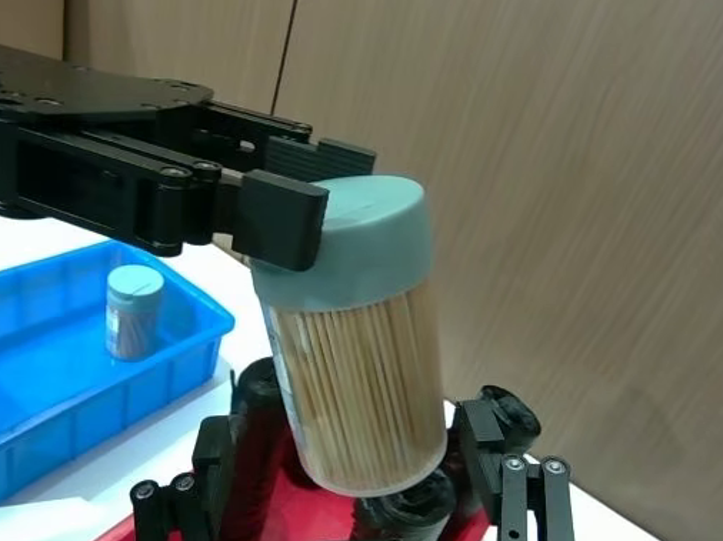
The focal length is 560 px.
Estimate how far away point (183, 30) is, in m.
0.699
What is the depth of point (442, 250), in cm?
57.9
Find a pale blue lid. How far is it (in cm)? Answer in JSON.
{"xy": [133, 284], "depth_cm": 50.9}
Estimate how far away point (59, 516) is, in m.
0.398
